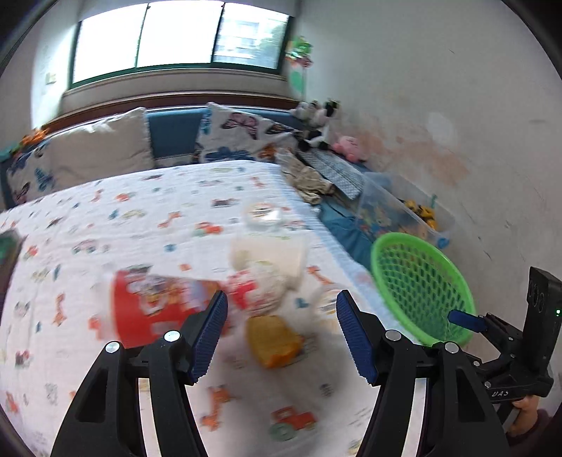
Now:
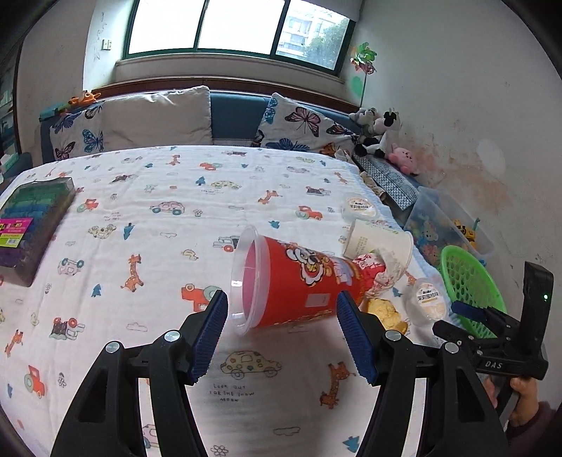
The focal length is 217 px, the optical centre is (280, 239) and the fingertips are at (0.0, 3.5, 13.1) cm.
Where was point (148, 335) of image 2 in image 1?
[69, 360]
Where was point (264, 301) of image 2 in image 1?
[116, 333]
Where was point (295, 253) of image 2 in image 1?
[139, 285]
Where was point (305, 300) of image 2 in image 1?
[150, 329]
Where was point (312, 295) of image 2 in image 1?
[156, 324]
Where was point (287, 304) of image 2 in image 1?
[132, 334]
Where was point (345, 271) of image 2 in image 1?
[197, 295]
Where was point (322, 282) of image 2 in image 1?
[165, 310]
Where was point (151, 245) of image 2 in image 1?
[71, 284]
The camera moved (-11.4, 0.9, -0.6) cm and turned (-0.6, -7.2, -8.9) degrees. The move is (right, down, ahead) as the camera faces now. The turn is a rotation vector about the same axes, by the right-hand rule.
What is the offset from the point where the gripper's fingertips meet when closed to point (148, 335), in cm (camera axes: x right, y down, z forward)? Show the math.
Same point in image 1: (69, 360)
Lens distortion: too large to triangulate
Depth by eye ≈ 15.7 cm
Right of the camera ≈ -12.1 cm
Down from the camera ≈ 8.8 cm
Offset = (right, down, depth) − fingertips = (-12.1, 8.8, 15.7) − (0.0, 3.5, 13.1) = (-12.1, 5.3, 2.6) cm
If I closed now, would that point be between the fingertips? no
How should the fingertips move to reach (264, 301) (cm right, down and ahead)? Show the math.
Same point in image 1: (116, 333)
Lens distortion: too large to triangulate
Depth by eye ≈ 14.4 cm
Right of the camera = (x − centre x) × depth / focal length = (264 − 280) × 14.4 / 217 = -1.1 cm
Down from the camera = (y − centre y) × depth / focal length = (301 − 239) × 14.4 / 217 = 4.1 cm
Offset = (right, down, depth) − fingertips = (-1.1, 4.1, 14.4) − (0.0, 3.5, 13.1) = (-1.1, 0.6, 1.3) cm
If I closed now, would that point be between the fingertips? maybe
